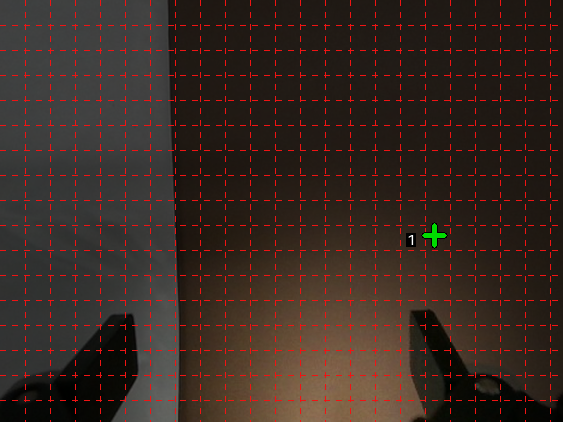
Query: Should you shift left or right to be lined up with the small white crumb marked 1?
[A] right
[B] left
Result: [A]
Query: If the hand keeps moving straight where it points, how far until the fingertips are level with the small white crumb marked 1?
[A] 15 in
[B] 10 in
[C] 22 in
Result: [A]
